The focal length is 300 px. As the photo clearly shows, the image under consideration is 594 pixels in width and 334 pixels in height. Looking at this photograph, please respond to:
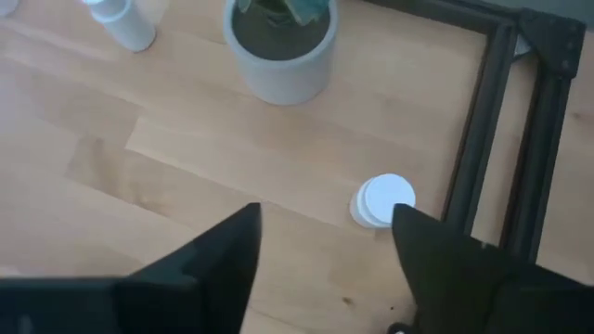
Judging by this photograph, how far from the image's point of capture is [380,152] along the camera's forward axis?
29.2 cm

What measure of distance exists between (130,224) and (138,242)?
0.066 ft

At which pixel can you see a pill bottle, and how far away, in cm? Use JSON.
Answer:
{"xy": [384, 200], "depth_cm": 21.5}

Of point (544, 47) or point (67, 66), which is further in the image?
point (67, 66)

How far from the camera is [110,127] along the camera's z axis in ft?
1.018

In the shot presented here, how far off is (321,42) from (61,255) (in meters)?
0.306

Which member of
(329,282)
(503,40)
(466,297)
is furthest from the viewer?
(503,40)

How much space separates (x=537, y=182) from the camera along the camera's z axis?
0.266 metres

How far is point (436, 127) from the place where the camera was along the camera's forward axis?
295mm

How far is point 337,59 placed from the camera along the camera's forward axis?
315 mm

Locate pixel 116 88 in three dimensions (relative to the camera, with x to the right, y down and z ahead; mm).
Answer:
(-191, -86, 319)

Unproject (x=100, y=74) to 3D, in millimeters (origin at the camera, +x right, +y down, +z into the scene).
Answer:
(-210, -102, 324)

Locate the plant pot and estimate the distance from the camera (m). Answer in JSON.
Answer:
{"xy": [278, 58], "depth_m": 0.237}

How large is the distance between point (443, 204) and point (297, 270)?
0.147 meters

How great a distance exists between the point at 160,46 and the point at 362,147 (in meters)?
0.242

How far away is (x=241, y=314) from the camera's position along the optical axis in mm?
83

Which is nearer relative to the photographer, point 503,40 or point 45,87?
point 503,40

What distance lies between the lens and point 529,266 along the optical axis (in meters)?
0.062

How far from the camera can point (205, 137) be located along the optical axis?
303 mm
